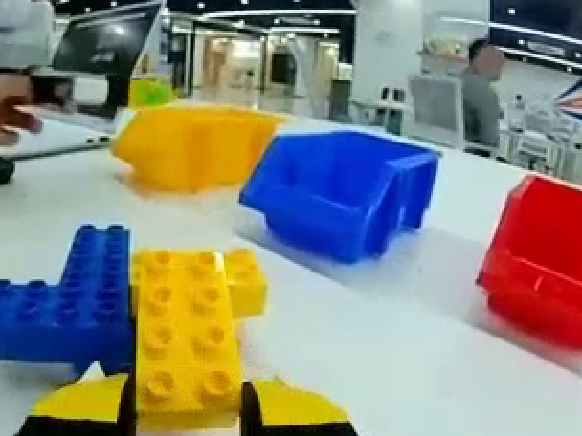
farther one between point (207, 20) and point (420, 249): Point (207, 20)
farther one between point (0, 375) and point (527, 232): Point (527, 232)
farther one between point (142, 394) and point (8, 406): Point (8, 406)
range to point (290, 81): 186.1 inches
